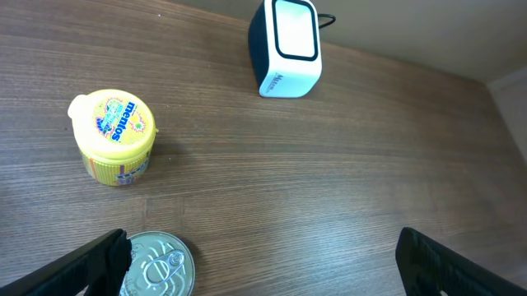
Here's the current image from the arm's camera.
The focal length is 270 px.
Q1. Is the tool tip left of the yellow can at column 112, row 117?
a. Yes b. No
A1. b.

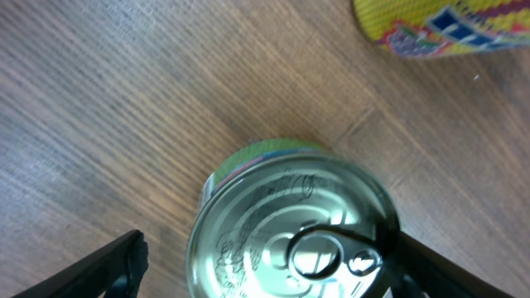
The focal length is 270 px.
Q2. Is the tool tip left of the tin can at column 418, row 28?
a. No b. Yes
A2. b.

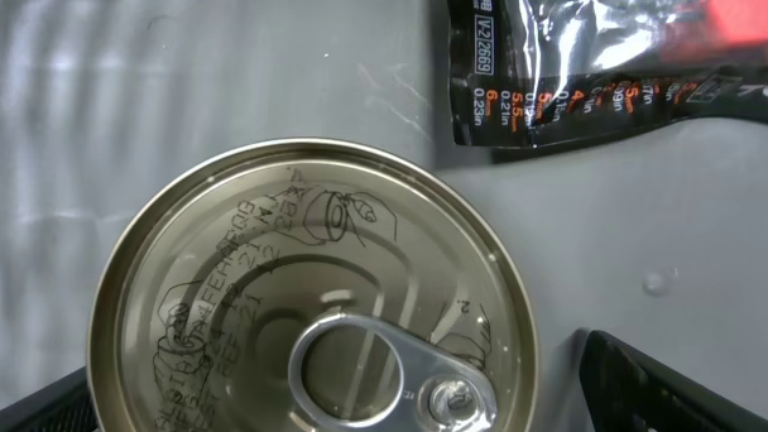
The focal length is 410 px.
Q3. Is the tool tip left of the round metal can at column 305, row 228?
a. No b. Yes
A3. a.

